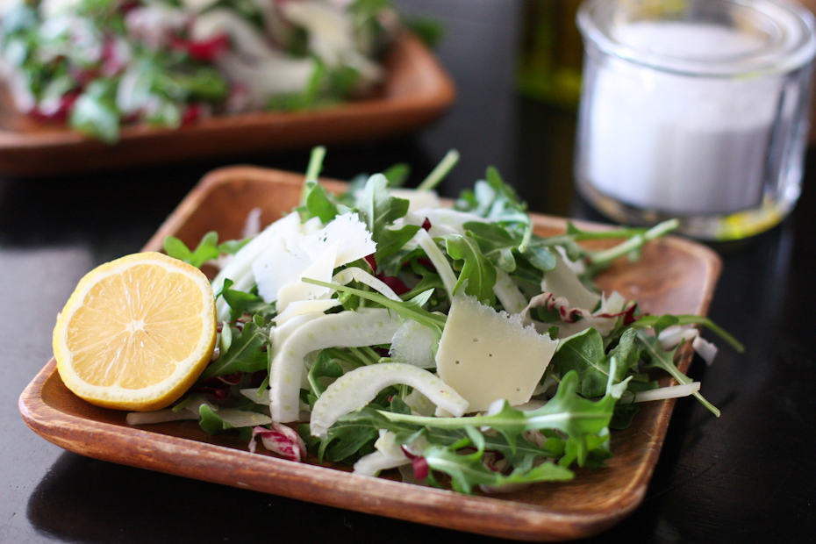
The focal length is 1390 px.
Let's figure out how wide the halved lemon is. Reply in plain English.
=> That'd be about 5.9 cm.
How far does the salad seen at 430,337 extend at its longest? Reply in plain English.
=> Somewhere around 17.5 cm.
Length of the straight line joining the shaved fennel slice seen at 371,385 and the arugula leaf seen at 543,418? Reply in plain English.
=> Around 5.9 cm, point to point.
